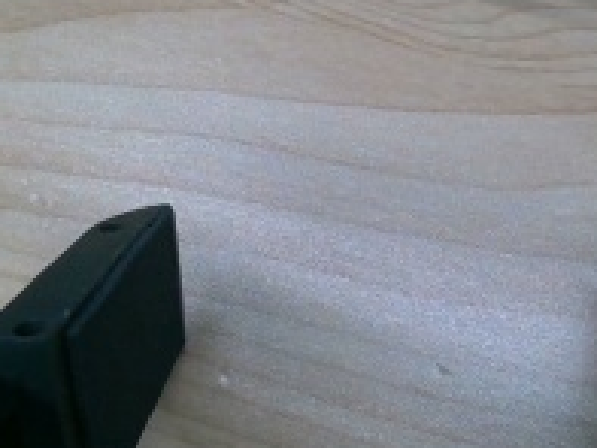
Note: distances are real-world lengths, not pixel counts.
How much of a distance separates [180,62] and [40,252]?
45mm

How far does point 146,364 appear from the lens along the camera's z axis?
0.082 meters

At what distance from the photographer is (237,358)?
10.5 centimetres

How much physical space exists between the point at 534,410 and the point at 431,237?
0.032 meters

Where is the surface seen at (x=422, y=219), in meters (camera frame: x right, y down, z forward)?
(0.022, -0.001, 0.113)

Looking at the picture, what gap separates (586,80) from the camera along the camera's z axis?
0.405 ft

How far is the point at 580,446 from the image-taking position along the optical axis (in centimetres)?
9.4

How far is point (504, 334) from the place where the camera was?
103 millimetres

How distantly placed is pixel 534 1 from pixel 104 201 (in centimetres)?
9.4

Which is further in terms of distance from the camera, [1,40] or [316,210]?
[1,40]

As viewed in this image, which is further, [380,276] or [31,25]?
[31,25]

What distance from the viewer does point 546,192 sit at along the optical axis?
0.113 metres

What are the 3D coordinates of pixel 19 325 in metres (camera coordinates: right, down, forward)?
(-0.026, 0.010, 0.065)

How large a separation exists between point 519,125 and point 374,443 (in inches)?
2.50

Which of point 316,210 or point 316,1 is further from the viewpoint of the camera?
point 316,1

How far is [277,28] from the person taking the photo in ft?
0.443

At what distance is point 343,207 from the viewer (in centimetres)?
11.5

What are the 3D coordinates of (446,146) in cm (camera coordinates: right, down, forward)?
(2.8, -1.4, 11.9)

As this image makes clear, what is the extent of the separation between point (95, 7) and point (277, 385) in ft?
0.292

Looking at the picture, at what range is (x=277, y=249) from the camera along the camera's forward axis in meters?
0.113
